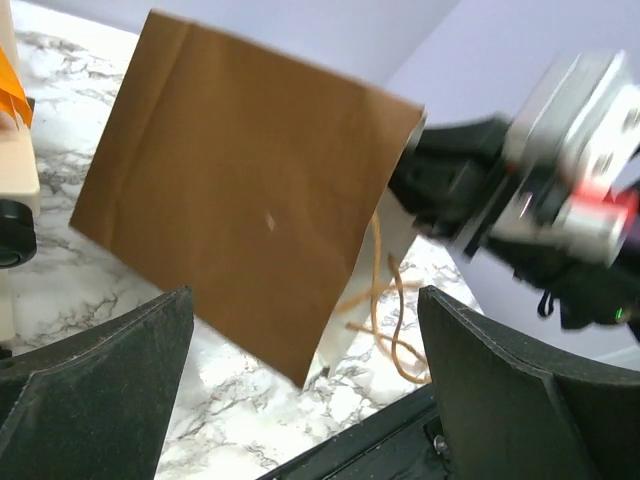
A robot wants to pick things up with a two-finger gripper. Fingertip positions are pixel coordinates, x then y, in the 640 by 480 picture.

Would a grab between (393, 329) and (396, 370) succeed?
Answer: No

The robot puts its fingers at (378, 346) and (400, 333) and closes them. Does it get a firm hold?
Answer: Yes

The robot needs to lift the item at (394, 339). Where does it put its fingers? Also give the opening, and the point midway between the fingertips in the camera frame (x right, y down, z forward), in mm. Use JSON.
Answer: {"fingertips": [[386, 368], [403, 337]], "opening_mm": 78, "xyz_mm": [115, 170, 619]}

